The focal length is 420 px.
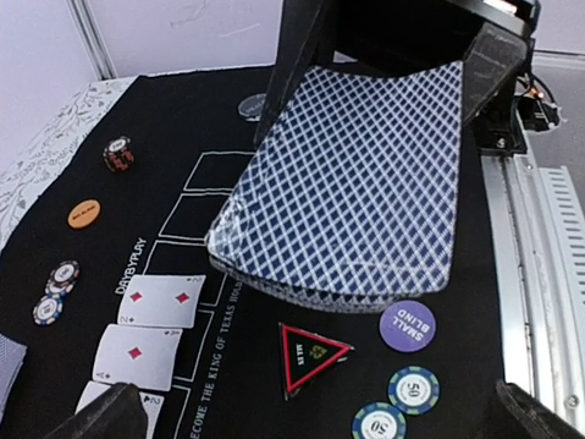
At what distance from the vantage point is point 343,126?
0.131 m

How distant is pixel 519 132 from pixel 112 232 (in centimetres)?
51.8

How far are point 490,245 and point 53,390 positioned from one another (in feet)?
1.457

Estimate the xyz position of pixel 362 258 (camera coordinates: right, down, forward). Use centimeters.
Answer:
(1.8, 1.0, 10.7)

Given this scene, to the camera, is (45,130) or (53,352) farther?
(45,130)

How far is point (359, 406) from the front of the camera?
0.962 feet

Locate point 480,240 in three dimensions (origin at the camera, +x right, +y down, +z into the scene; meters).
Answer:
(0.181, 0.021, 0.374)

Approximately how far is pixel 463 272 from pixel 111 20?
0.834 meters

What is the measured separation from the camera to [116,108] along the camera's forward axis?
69.2 centimetres

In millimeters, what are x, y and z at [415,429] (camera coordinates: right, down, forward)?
(89, 156, 271)

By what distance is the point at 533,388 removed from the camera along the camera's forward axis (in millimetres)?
270

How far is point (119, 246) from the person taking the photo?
452 millimetres

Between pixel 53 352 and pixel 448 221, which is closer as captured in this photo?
pixel 448 221

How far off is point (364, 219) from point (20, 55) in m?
0.810

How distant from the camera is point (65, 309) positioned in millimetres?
400

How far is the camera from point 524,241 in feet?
1.188

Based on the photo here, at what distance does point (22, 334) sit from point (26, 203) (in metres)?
0.250

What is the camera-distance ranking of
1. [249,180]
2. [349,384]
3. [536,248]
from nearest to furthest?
[249,180] → [349,384] → [536,248]

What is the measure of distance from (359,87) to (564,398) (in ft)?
0.949

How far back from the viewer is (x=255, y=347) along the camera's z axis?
342 mm

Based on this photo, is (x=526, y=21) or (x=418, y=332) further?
(x=418, y=332)

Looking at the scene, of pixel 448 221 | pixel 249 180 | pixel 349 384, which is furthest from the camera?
pixel 349 384

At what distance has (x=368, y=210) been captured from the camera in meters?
0.113
